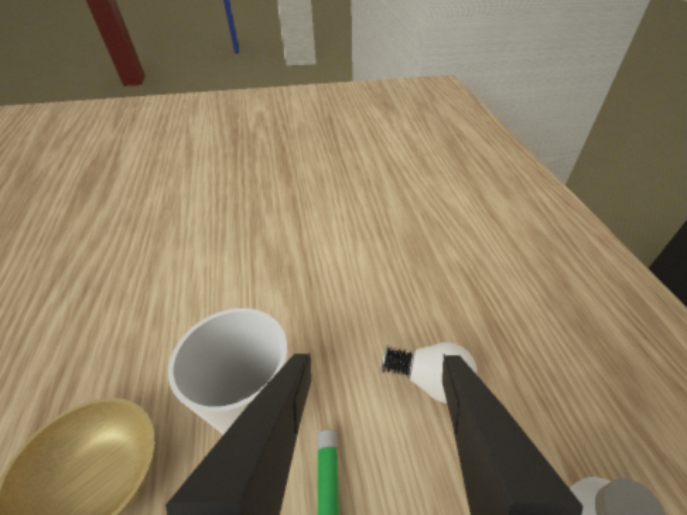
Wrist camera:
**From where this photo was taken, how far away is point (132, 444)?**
approximately 32.3 cm

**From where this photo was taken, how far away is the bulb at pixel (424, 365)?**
approximately 31.6 cm

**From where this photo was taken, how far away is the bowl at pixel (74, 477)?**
approximately 31.2 cm

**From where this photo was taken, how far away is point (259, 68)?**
approximately 243.8 cm

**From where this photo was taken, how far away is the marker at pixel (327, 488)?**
approximately 28.3 cm

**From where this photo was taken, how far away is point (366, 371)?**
approximately 35.9 cm

